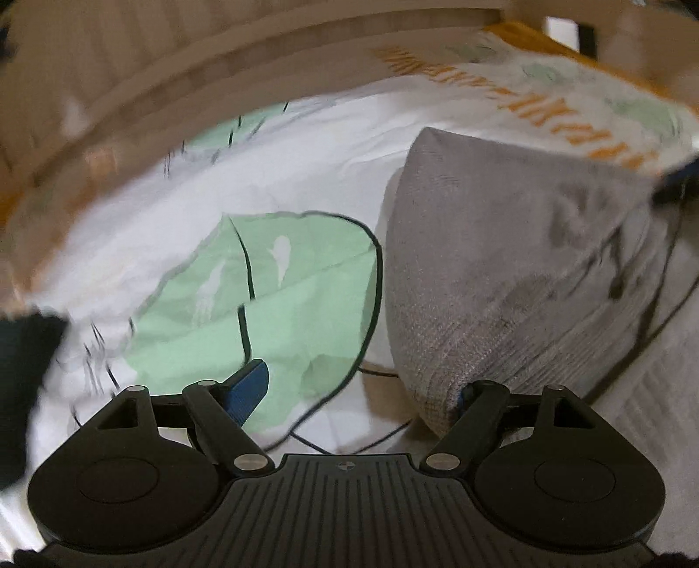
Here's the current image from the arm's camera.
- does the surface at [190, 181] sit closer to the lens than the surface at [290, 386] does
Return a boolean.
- false
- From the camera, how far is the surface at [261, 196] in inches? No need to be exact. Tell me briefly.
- 13 in from the camera.
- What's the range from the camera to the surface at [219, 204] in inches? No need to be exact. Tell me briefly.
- The surface at [219, 204] sits about 14 in away.
